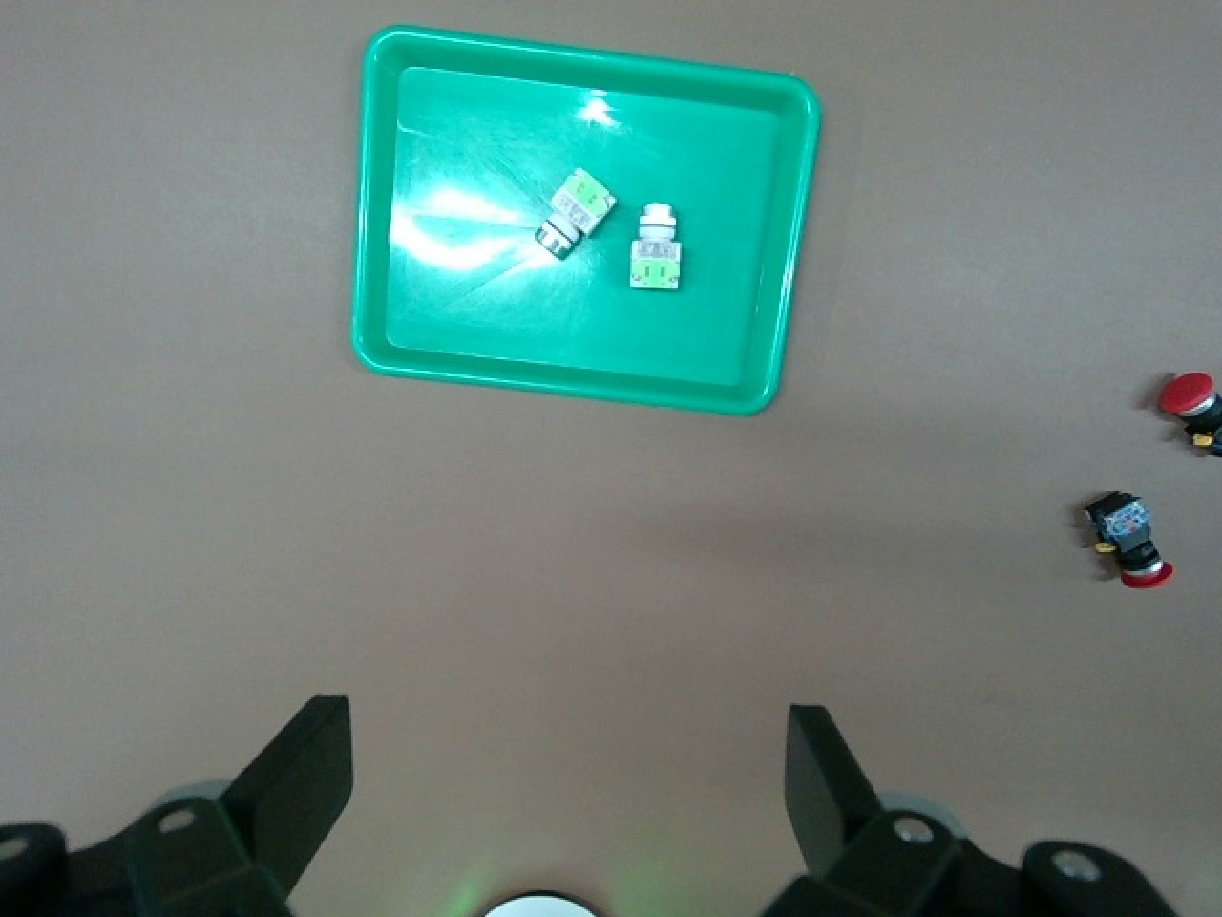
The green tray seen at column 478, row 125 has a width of 339 millimetres.
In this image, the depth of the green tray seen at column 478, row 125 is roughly 566 millimetres.
